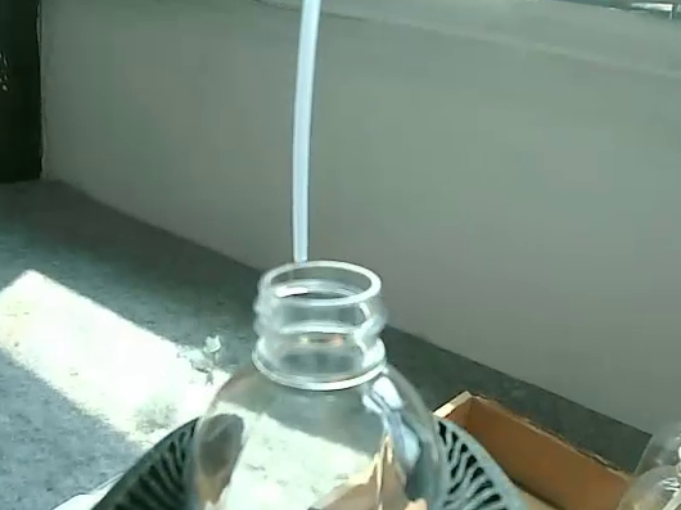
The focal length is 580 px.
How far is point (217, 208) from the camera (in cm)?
59.3
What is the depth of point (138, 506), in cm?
9.0
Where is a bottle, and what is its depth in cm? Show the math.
Pixel: (320, 469)
Edges: (195, 440), (436, 436)
Size in the image = √((436 - 195)² + (440 - 436)²) = 241 px
Real size ≈ 4.4 cm
Distance = focal length · real size / size in the image = 580 · 4.4 / 241 = 10.6 cm
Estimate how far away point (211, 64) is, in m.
0.550
